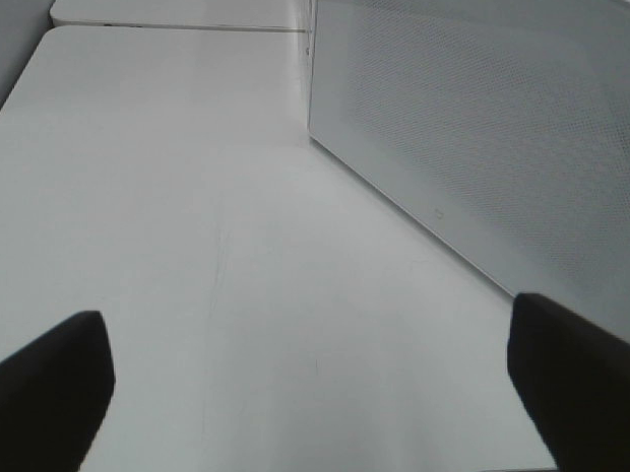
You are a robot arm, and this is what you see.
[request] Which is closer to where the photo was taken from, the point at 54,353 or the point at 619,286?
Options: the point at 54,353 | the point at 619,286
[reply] the point at 54,353
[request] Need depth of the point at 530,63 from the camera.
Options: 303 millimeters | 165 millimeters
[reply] 303 millimeters
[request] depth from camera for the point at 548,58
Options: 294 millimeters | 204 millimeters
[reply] 294 millimeters
